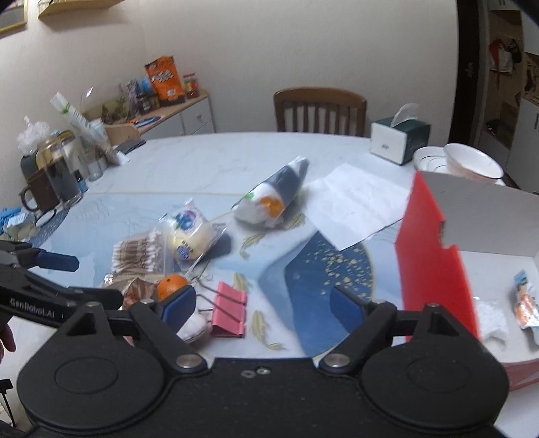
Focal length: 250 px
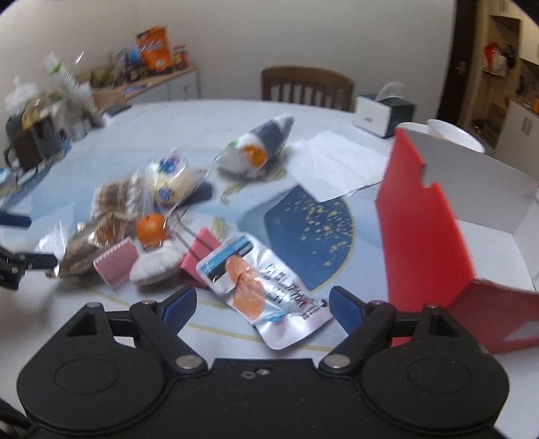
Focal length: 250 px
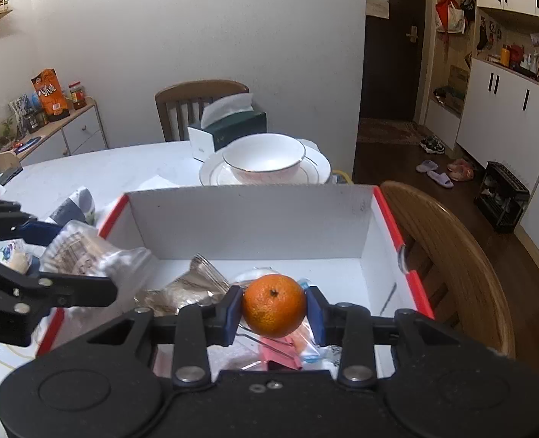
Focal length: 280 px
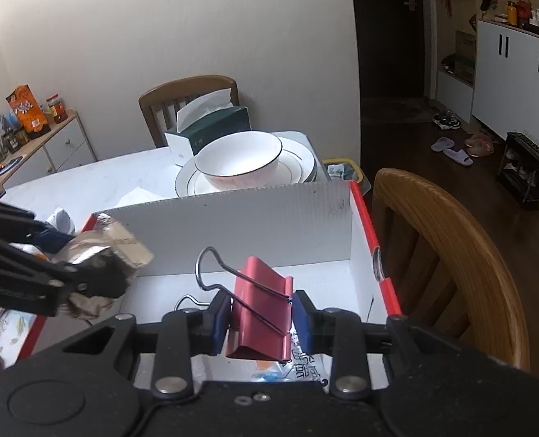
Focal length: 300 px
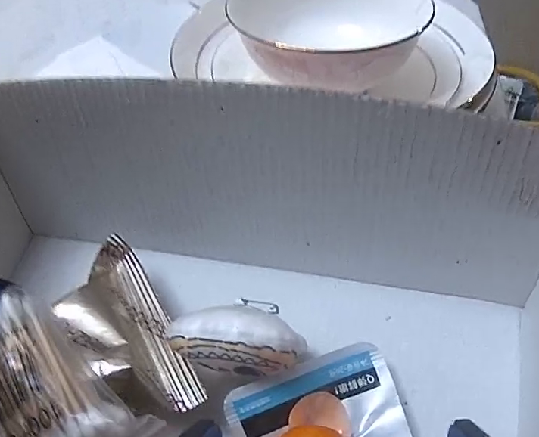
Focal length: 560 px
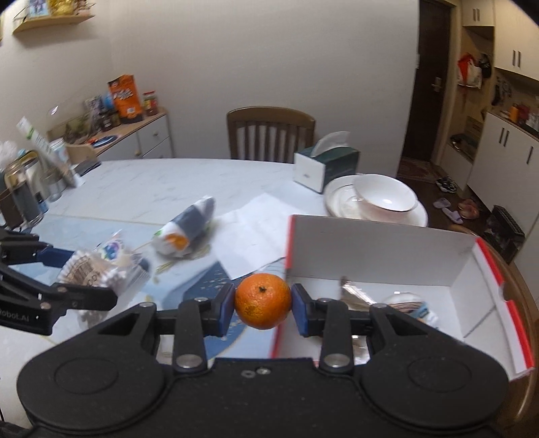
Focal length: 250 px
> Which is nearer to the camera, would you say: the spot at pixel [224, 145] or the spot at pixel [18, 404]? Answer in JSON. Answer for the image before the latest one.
{"value": "spot at pixel [18, 404]"}
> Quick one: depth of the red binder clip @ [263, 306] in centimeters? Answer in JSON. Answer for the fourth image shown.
{"value_cm": 13.3}
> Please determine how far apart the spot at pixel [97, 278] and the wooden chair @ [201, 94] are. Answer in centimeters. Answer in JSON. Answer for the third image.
{"value_cm": 118.4}
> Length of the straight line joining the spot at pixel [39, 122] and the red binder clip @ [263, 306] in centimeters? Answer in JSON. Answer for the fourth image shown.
{"value_cm": 141.3}
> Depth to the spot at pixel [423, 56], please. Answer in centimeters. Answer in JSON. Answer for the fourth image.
{"value_cm": 239.4}
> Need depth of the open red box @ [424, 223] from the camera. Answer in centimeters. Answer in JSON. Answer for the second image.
{"value_cm": 16.2}
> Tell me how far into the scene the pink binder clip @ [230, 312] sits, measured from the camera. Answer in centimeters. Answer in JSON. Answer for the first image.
{"value_cm": 23.2}
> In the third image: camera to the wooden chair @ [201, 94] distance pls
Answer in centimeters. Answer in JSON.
{"value_cm": 114.7}
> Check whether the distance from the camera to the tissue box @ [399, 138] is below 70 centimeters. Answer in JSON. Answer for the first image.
{"value": true}
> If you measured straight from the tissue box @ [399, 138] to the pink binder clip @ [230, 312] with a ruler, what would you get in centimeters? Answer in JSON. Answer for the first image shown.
{"value_cm": 44.4}
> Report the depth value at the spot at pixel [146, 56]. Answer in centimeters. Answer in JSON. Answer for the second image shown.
{"value_cm": 91.0}
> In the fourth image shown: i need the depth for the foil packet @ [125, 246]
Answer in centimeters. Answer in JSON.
{"value_cm": 20.0}
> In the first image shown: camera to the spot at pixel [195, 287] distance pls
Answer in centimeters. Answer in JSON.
{"value_cm": 27.8}
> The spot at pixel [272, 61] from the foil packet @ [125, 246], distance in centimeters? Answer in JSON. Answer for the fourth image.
{"value_cm": 114.1}
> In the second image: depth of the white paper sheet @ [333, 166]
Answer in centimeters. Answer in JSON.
{"value_cm": 36.6}
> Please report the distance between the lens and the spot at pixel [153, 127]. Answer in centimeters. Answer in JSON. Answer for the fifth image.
{"value_cm": 23.6}
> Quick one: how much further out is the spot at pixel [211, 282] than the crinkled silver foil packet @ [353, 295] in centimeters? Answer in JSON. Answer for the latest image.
{"value_cm": 6.1}
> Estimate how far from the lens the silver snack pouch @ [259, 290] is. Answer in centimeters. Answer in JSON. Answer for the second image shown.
{"value_cm": 20.0}
